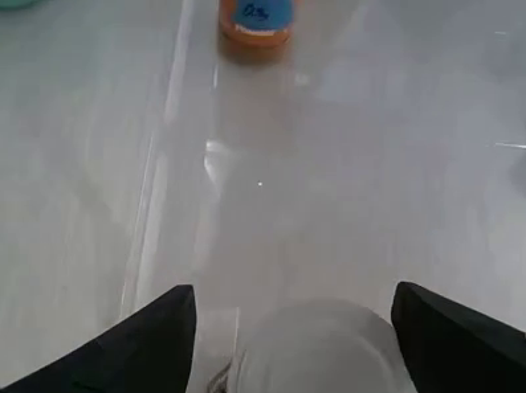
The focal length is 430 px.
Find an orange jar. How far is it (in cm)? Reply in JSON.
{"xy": [256, 9], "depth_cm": 22.7}
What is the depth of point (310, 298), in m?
0.206
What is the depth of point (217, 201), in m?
0.217
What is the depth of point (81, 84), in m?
0.232
